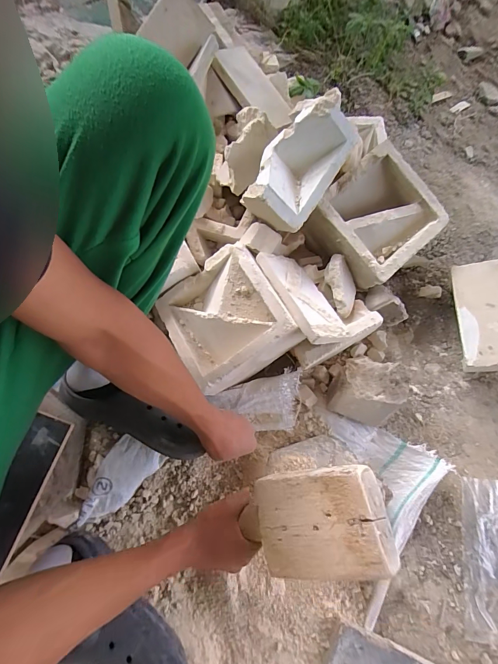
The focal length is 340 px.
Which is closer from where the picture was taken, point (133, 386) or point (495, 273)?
point (133, 386)

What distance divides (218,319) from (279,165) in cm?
28.4

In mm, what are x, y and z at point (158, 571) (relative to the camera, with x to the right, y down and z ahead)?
(-99, 260, 387)

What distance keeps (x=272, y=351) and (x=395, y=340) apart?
0.982 feet

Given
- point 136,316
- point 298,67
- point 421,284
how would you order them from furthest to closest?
point 298,67
point 421,284
point 136,316

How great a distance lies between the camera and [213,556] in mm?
428

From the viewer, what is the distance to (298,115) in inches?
22.76

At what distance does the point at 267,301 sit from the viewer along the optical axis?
55.5 cm

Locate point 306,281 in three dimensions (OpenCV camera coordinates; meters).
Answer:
(0.106, -0.095, 0.630)

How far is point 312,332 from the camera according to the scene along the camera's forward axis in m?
0.532

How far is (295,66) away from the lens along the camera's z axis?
908 millimetres

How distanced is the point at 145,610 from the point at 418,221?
2.529 ft

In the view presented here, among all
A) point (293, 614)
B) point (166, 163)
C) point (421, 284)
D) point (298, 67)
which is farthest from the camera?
point (298, 67)

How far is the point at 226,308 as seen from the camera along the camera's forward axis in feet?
1.938

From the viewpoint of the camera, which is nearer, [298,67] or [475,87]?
[298,67]

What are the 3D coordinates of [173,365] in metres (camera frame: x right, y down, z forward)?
(-0.083, 0.035, 0.377)

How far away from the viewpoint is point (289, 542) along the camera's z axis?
0.399m

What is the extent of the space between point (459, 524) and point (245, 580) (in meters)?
0.377

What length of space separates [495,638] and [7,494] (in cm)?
76.5

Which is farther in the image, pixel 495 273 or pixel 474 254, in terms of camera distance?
pixel 474 254

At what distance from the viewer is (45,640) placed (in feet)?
0.970

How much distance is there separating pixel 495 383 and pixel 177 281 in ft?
2.142

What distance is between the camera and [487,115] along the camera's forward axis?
3.939ft
